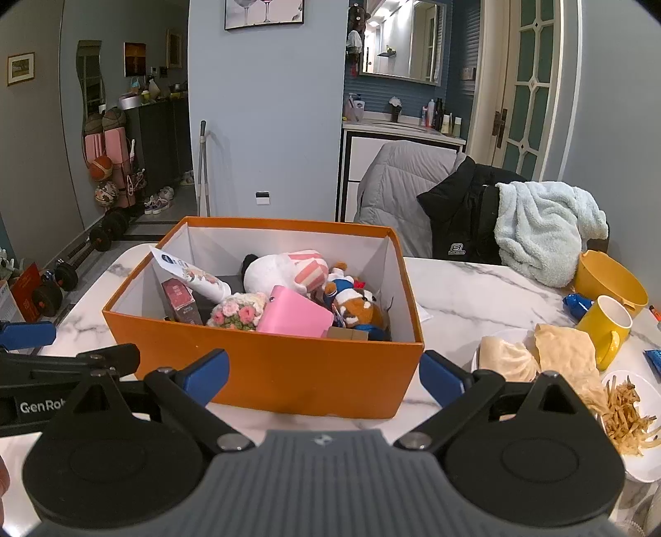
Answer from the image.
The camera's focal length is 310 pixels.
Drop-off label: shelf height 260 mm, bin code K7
**Question:** Let me know whether the pale blue blanket at (541, 227) is farther from the camera than 2.3 ft. Answer in JSON.
**Answer:** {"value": false}

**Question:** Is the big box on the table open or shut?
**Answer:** Open at the top

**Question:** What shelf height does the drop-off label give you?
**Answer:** 260 mm

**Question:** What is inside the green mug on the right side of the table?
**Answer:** The mug on the right is yellow, not green, and I can't see what's in it.

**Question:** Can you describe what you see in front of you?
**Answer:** A marble-patterned table holds an orange box of toys and other items, with a yellow mug and plates of food to the right, and a chair draped with jackets and a pale fluffy cloth behind it.

**Question:** What's the straight distance from the spot at (241, 162) over to the pale blue blanket at (541, 227)? (Unit: feet) Answer in JSON.
**Answer:** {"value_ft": 5.4}

